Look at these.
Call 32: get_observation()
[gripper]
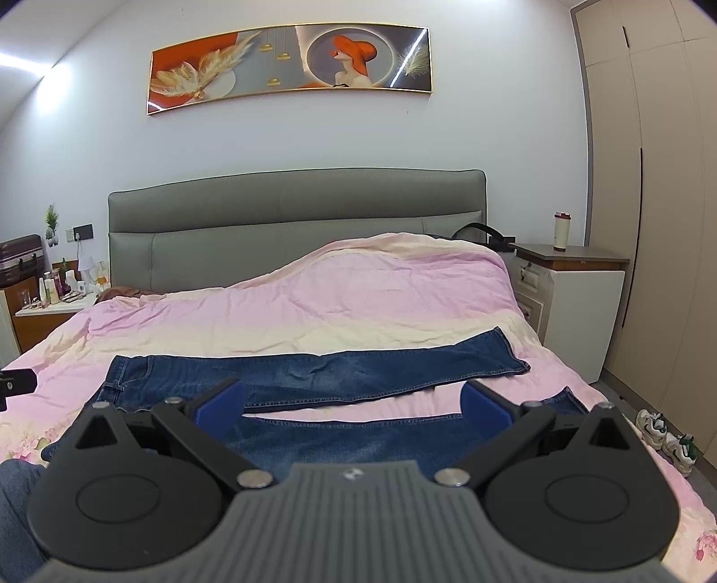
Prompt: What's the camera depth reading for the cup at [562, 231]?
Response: I'd estimate 4.6 feet.

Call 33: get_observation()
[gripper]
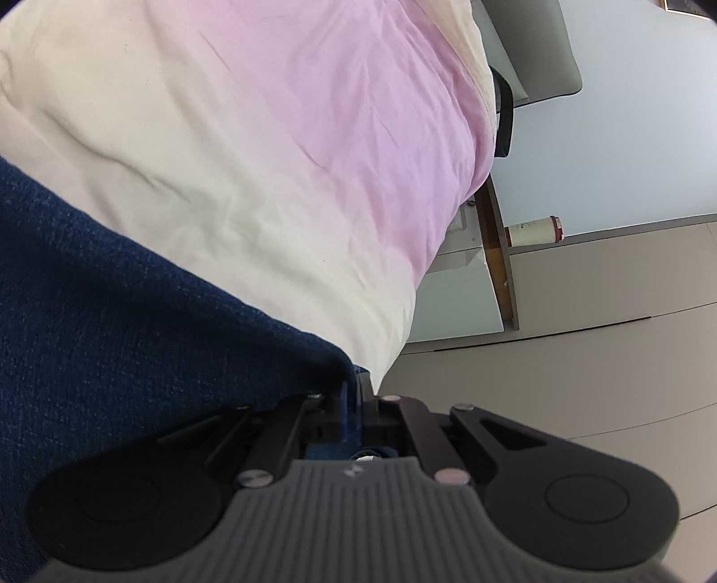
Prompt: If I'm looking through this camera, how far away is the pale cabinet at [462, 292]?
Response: Depth: 3.2 feet.

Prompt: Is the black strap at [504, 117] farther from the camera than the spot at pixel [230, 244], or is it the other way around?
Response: The black strap at [504, 117] is the more distant one.

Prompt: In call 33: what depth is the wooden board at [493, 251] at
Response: That's 2.7 feet.

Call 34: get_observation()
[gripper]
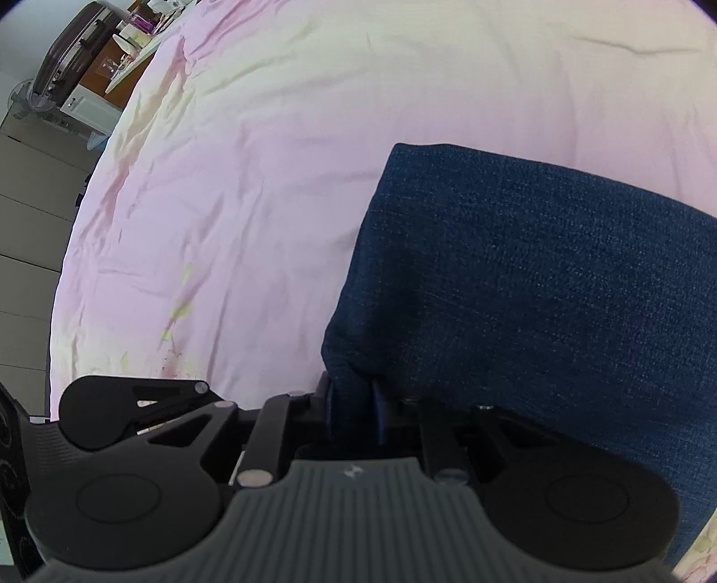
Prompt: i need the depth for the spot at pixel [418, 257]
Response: The depth is 0.4 feet.

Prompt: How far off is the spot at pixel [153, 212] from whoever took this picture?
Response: 1.2 feet, roughly.

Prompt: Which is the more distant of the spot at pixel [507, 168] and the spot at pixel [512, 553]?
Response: The more distant is the spot at pixel [507, 168].

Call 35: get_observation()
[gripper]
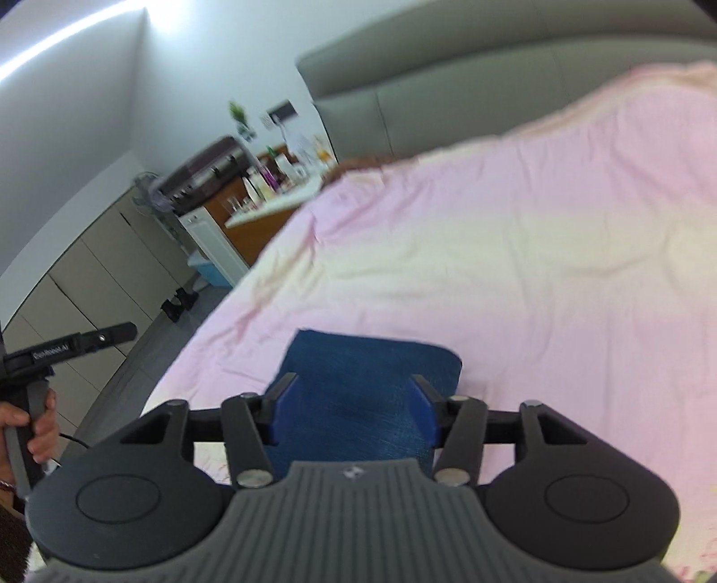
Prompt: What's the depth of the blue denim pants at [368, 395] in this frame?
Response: 1.2 feet.

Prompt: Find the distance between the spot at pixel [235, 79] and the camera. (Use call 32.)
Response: The depth is 4.3 feet.

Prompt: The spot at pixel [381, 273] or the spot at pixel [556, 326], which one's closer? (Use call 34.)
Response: The spot at pixel [556, 326] is the nearer one.

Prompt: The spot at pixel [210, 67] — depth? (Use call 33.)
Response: The spot at pixel [210, 67] sits about 0.5 feet away.

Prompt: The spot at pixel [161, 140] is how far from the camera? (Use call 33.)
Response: Somewhere near 0.4 feet.

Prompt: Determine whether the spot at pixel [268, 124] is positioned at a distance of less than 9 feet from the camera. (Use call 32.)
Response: Yes

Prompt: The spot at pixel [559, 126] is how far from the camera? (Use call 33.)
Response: It's 2.7 feet away.

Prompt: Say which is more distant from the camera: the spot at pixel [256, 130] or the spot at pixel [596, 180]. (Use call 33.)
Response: The spot at pixel [596, 180] sits farther back.

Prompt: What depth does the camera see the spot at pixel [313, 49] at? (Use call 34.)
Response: Roughly 0.9 feet from the viewpoint.

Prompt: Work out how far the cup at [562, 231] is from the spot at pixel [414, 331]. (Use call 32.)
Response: About 3.5 feet apart.

